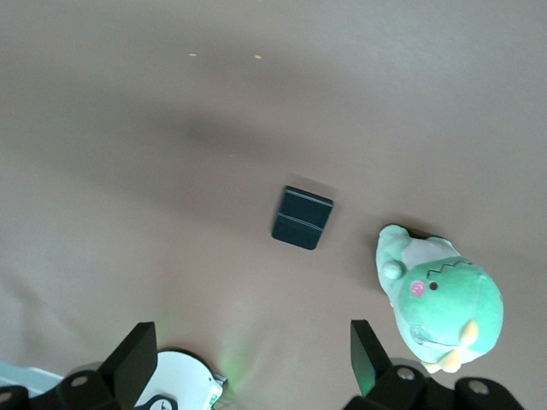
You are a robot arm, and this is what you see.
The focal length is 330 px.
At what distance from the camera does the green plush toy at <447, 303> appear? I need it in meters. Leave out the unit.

0.324

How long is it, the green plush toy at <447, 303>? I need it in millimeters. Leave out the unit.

185

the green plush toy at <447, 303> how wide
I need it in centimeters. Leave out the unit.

10.1

